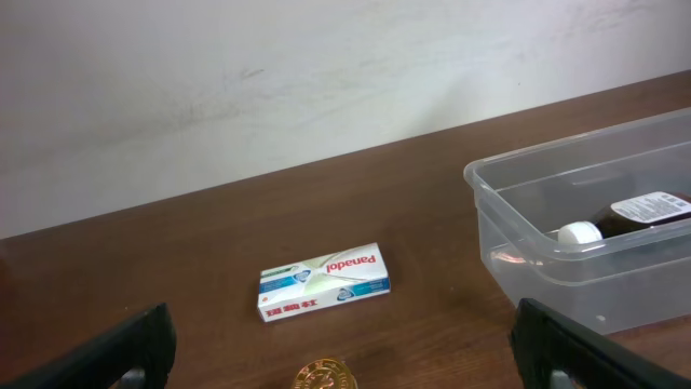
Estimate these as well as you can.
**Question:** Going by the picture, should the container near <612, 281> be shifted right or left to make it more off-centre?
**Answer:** Right

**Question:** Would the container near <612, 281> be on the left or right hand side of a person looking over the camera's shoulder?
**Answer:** Right

